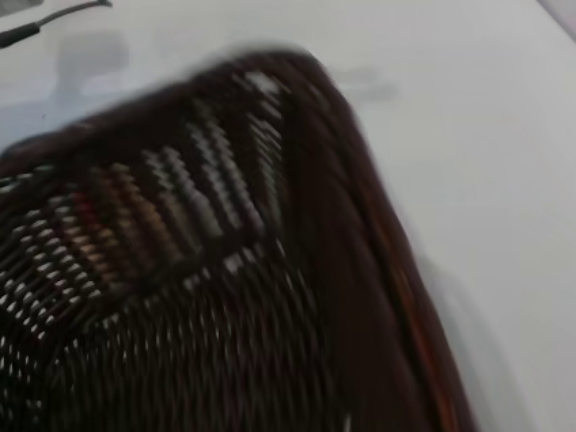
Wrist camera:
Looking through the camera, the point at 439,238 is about 47 cm away.
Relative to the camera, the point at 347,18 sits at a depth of 66 cm.
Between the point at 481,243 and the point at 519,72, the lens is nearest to the point at 481,243.
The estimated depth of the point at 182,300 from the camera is 46 cm.
